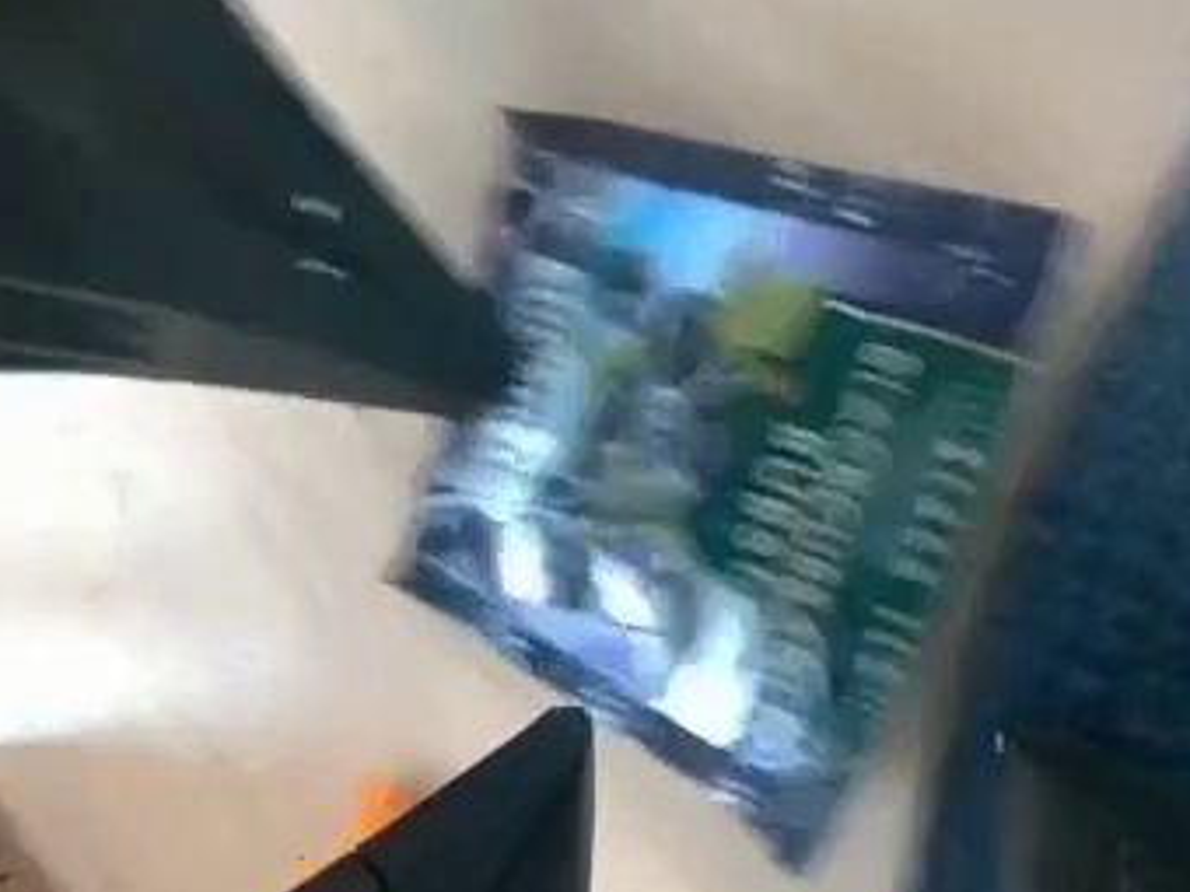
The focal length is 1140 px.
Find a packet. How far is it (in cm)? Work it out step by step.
Position in the image: (691, 512)
Endpoints: (649, 748), (793, 160)
Span in the image = √((793 − 649)² + (748 − 160)²) = 605 px
Physical span ≈ 6.8 cm
Depth = focal length × physical span ÷ span in the image = 1140 × 6.8 ÷ 605 = 12.8 cm
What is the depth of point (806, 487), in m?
0.123
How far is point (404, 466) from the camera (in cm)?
15.5
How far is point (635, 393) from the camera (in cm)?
13.4
